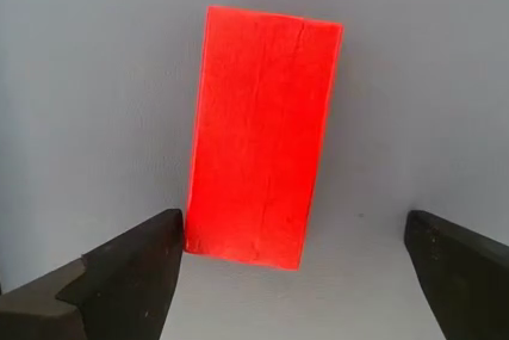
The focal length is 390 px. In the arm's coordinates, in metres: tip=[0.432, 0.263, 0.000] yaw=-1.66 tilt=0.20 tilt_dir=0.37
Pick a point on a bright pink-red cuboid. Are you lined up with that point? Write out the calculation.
Bright pink-red cuboid: at (261, 136)
Going straight down, the gripper lands at: (297, 232)
Offset right in the picture ≈ -0.008 m
Offset up in the picture ≈ 0.028 m
Picture right, in the arm's axes = (cos(yaw), sin(yaw)) = (cos(-1.66), sin(-1.66)) = (-0.089, -0.996)
Picture up, in the arm's axes = (-sin(yaw), cos(yaw)) = (0.996, -0.089)
Move = offset right × picture right + offset up × picture up = -0.008 × (-0.089, -0.996) + 0.028 × (0.996, -0.089) = (0.029, 0.005) m
Goal = tip + move = (0.432, 0.263) + (0.029, 0.005) = (0.461, 0.268) m
Length of the move = √(0.029² + 0.005²) = 0.029 m
Lined up (within 0.02 m)? 0.029 ≥ 0.02, so no
